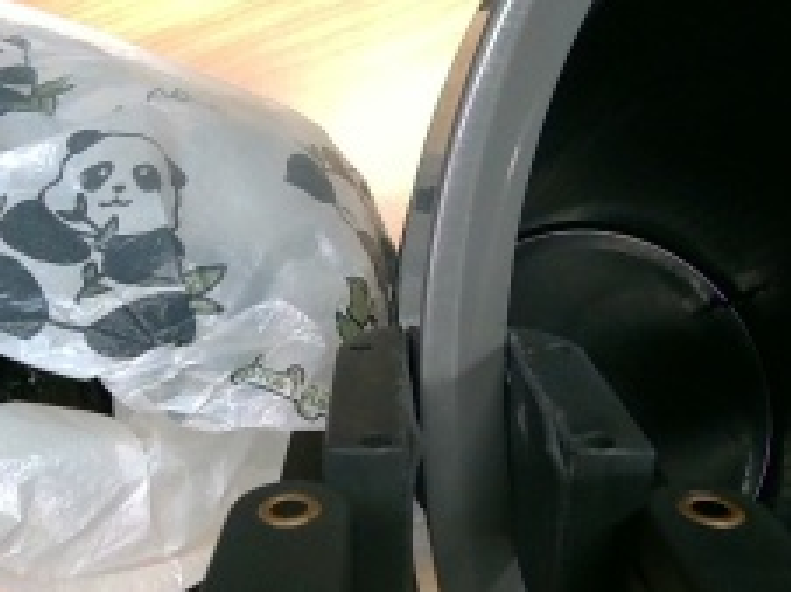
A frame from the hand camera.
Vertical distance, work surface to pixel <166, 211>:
17.3 cm.
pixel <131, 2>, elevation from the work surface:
0.0 cm.
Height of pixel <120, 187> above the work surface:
17.0 cm.
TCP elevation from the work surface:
26.4 cm.
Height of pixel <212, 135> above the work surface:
14.9 cm.
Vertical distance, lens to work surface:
37.6 cm.
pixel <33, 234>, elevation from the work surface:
17.8 cm.
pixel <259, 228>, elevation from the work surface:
16.1 cm.
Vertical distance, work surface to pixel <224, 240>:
16.8 cm.
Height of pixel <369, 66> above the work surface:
0.0 cm.
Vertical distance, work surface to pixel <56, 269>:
18.3 cm.
